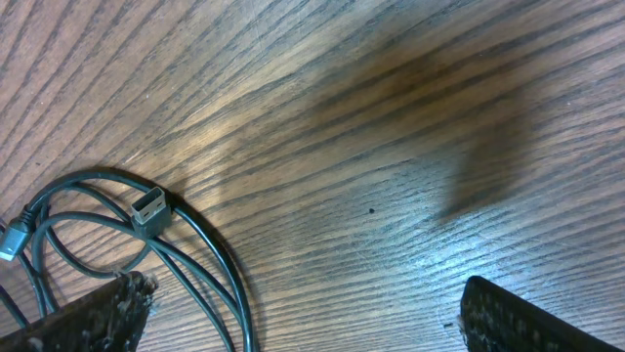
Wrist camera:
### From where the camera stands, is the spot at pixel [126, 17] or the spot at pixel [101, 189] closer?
The spot at pixel [126, 17].

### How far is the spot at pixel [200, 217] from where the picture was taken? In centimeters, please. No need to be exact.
~14 cm.

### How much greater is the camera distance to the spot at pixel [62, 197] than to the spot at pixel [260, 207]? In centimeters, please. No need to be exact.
~3 cm.

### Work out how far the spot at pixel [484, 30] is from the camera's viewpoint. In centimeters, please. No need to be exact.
~9 cm.

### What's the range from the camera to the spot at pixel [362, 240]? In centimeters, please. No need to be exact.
~13 cm.

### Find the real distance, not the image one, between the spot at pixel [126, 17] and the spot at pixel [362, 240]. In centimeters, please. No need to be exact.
~12 cm.

